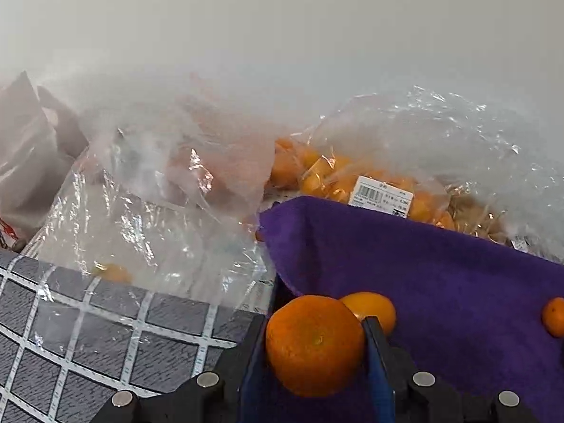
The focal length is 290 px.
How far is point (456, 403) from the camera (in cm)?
6.3
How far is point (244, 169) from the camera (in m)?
0.23
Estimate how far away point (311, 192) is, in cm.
28.4
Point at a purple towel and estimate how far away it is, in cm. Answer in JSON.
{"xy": [438, 280], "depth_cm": 23.6}
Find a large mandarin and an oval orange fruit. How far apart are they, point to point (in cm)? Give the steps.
Large mandarin: pixel (314, 344), depth ~ 9.7 cm
Oval orange fruit: pixel (374, 304), depth ~ 16.6 cm
Gap in the image plane ~ 3.5 cm
Depth gap = 16.6 - 9.7 = 6.9 cm
Distance = sqrt(gap in the image plane**2 + depth gap**2) = sqrt(3.5**2 + 6.9**2) = 7.7 cm
